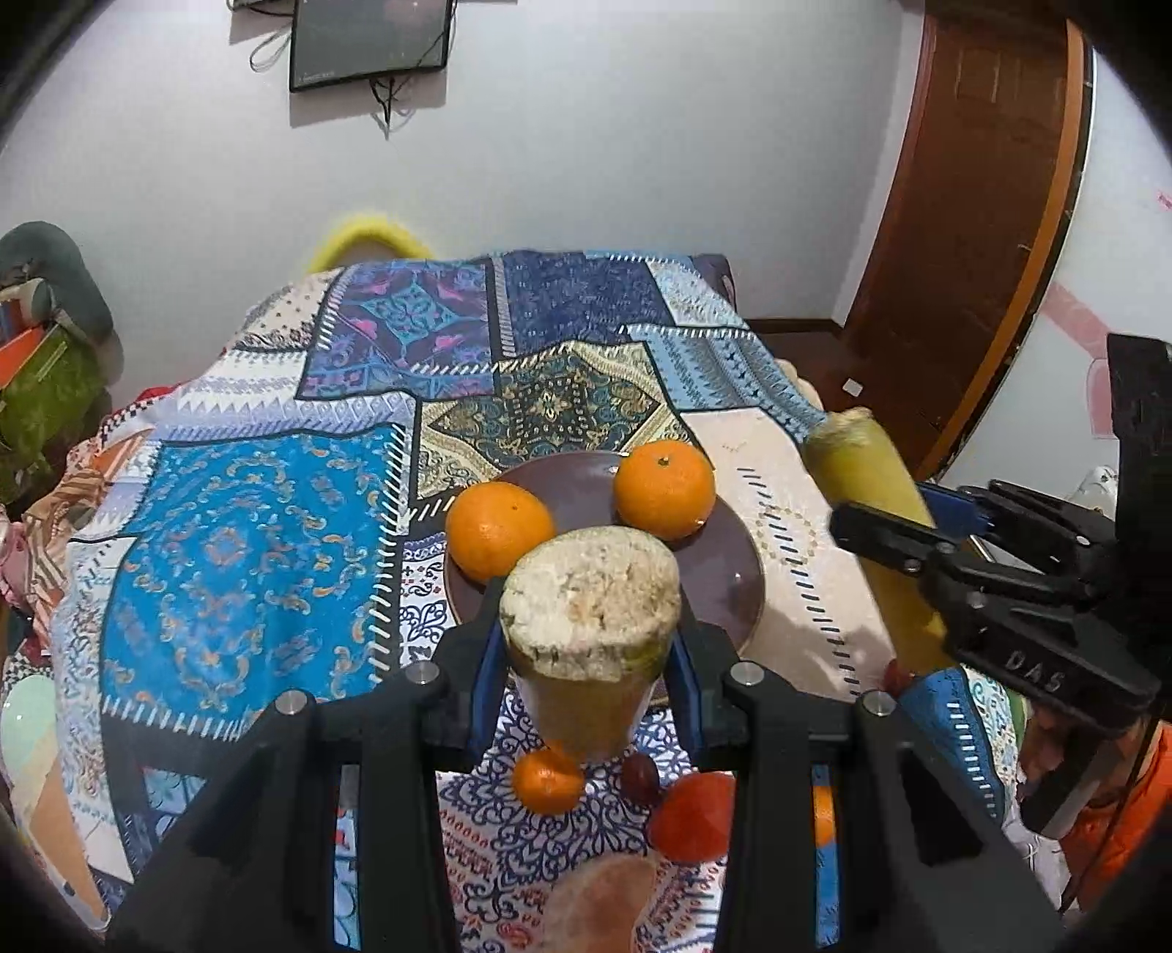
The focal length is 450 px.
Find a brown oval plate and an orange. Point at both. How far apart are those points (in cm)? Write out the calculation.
Brown oval plate: pixel (722, 577), depth ≈ 27.0 cm
Orange: pixel (498, 520), depth ≈ 23.6 cm
Gap across the image ≈ 13.8 cm
Depth gap = 27.0 - 23.6 = 3.4 cm
Total distance = √(gap across the image² + depth gap²) = √(13.8² + 3.4²) = 14.2 cm
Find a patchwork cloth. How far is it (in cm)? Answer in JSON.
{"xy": [262, 547], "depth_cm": 23.3}
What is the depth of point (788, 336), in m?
1.898
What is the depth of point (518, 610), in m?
0.092
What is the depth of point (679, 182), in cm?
122.6
